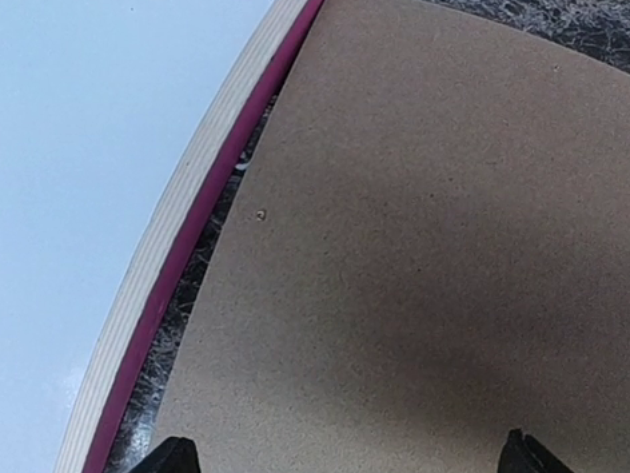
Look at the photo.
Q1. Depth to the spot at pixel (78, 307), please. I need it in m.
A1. approx. 0.193 m

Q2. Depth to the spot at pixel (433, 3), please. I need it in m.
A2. approx. 0.190 m

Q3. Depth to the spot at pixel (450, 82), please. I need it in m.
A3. approx. 0.183 m

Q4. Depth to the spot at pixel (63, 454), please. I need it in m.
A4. approx. 0.164 m

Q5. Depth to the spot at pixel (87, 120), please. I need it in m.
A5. approx. 0.211 m

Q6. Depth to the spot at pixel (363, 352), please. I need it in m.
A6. approx. 0.170 m

